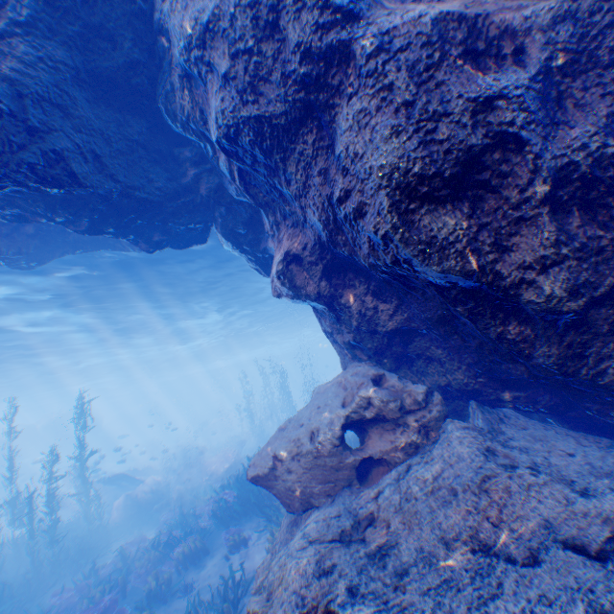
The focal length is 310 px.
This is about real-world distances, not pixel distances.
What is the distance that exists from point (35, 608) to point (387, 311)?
692 inches

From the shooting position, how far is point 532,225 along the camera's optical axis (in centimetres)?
312

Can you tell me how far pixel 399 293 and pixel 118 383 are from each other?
60271 mm

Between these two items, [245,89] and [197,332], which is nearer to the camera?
[245,89]

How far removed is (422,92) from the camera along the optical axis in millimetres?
3109

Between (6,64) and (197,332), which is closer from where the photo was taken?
(6,64)

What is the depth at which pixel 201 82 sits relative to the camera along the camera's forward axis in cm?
488

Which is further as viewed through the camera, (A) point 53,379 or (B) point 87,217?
(A) point 53,379

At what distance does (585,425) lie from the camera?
5.09 m

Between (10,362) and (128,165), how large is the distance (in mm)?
28175

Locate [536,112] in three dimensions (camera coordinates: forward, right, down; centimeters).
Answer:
(307, 230, -194)

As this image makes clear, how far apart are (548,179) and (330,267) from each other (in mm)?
3224

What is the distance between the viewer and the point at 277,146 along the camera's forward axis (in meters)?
4.54

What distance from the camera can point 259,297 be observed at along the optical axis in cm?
2577

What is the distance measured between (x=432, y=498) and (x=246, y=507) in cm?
1031

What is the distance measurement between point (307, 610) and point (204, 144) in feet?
24.2

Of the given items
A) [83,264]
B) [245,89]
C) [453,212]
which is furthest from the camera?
[83,264]

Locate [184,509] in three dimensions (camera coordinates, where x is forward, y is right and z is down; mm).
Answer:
(17219, -6861, 11381)

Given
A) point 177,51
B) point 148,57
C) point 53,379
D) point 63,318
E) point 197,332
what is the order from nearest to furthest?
point 177,51, point 148,57, point 63,318, point 197,332, point 53,379

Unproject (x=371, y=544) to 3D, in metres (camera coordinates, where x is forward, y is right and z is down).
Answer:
(3.87, 0.82, 2.99)

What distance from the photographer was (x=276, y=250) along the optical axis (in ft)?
21.0

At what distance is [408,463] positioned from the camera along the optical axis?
4918 millimetres

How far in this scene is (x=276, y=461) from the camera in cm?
621
